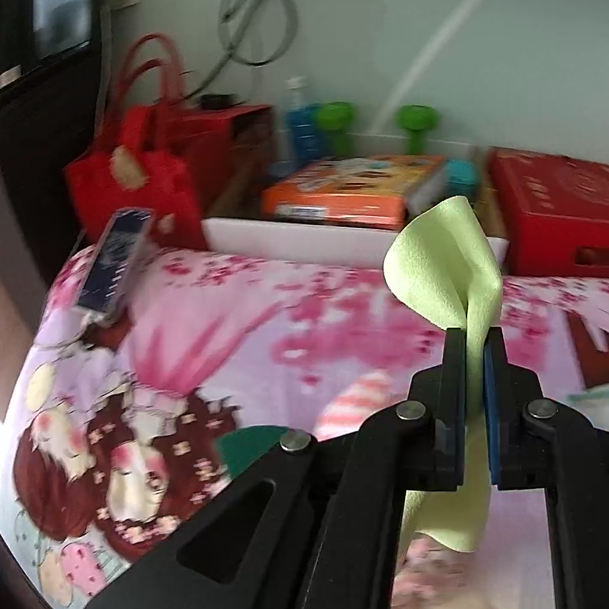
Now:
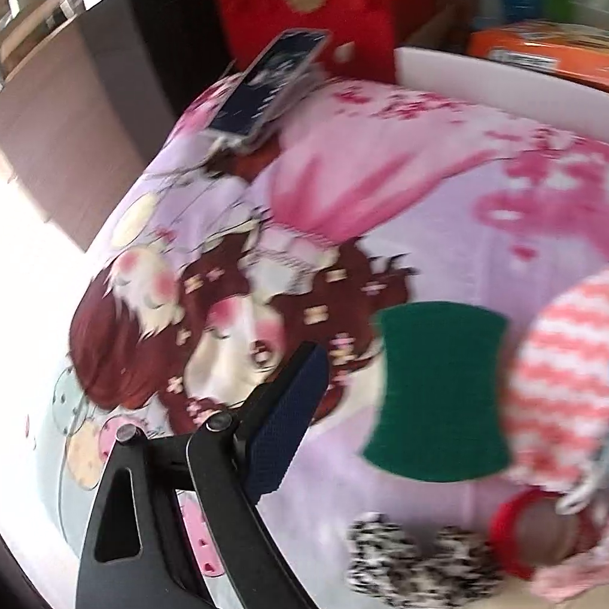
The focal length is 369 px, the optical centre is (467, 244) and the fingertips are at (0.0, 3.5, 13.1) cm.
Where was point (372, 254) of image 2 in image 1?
[208, 399]
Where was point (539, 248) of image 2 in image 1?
[321, 374]
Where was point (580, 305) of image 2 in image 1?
[338, 413]
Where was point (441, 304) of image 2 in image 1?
[252, 428]
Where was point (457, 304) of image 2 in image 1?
[262, 426]
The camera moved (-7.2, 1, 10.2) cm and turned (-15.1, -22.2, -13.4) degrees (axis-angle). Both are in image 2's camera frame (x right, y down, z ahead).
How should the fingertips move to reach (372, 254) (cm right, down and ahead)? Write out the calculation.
In image 1: (208, 399)
Lens distortion: too large to triangulate
Depth ≈ 25.5 cm
Right of the camera = (x − centre x) × depth ÷ focal length = (372 − 467) × 25.5 ÷ 369 = -6.6 cm
Down from the camera = (y − centre y) × depth ÷ focal length = (254 − 244) × 25.5 ÷ 369 = 0.7 cm
From the fingertips = (right, down, depth) − fingertips = (-6.6, 0.7, 25.5) − (0.0, 3.5, 13.1) = (-6.6, -2.8, 12.4) cm
Is that point where the fingertips would close? no
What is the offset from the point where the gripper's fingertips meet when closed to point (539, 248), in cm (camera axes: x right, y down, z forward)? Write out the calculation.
In image 1: (321, 374)
Lens distortion: too large to triangulate
Depth ≈ 26.7 cm
Right of the camera = (x − centre x) × depth ÷ focal length = (539 − 467) × 26.7 ÷ 369 = 5.2 cm
Down from the camera = (y − centre y) × depth ÷ focal length = (248 − 244) × 26.7 ÷ 369 = 0.3 cm
From the fingertips = (right, down, depth) − fingertips = (5.2, 0.3, 26.7) − (0.0, 3.5, 13.1) = (5.2, -3.2, 13.6) cm
Is that point where the fingertips would close? no
